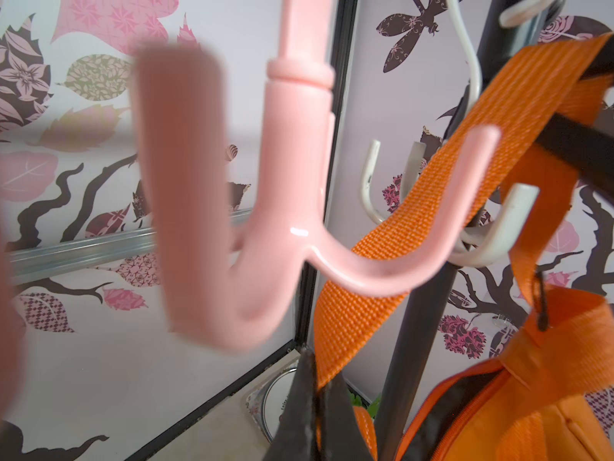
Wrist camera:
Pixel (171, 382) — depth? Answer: Around 0.570 metres.
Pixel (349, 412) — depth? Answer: Around 0.067 metres.
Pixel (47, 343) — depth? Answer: Around 0.386 metres.
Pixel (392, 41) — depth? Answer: Around 0.537 metres.
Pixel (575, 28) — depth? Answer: Around 0.356 metres.
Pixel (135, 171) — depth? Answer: Around 0.386 metres.
